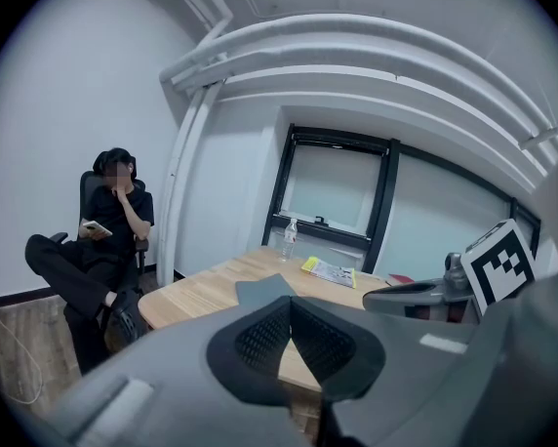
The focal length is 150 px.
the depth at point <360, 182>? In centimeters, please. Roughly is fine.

Somewhere near 112 cm.

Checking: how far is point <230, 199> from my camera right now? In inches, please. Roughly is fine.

Looks like 46 in.

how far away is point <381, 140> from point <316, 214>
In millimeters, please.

About 879 mm, straight-line.

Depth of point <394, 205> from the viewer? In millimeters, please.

Roughly 1040 mm from the viewpoint.

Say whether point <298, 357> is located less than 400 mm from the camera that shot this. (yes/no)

Yes

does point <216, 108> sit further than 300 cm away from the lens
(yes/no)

No

